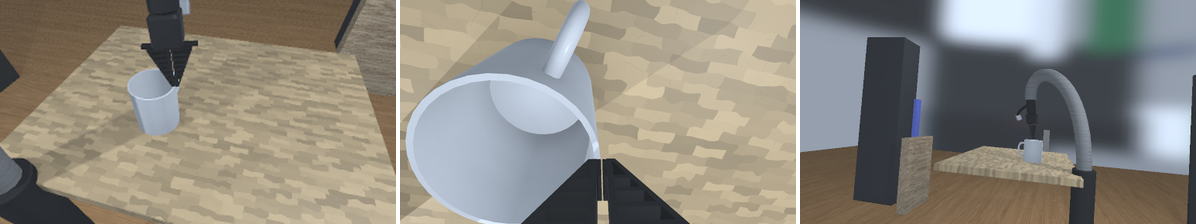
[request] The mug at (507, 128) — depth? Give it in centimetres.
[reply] approximately 20.3 centimetres
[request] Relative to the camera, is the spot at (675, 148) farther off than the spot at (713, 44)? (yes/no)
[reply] yes
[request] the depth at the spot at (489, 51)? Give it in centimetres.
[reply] approximately 18.7 centimetres
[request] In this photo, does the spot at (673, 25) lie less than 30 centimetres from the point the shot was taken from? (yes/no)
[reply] yes
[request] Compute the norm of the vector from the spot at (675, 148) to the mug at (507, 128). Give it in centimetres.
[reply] approximately 16.5 centimetres
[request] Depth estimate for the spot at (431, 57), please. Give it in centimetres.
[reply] approximately 18.6 centimetres
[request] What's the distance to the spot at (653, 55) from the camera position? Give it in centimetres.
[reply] approximately 19.7 centimetres
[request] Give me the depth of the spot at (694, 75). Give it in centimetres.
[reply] approximately 20.7 centimetres
